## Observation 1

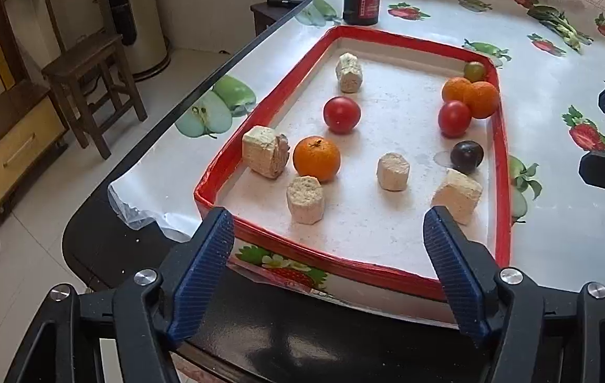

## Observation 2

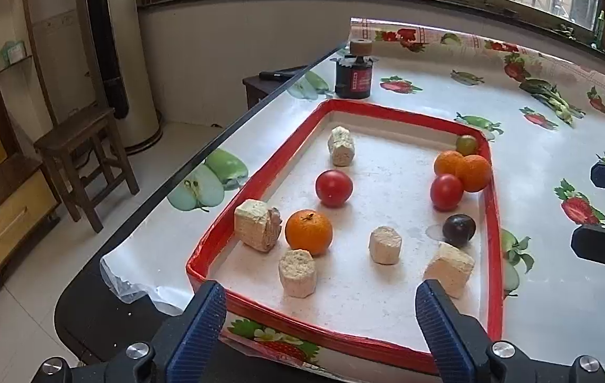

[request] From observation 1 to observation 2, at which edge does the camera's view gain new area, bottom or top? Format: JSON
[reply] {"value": "top"}
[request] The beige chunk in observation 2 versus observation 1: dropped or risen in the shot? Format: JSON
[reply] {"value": "dropped"}
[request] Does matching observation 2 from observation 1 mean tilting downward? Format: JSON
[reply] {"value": "no"}
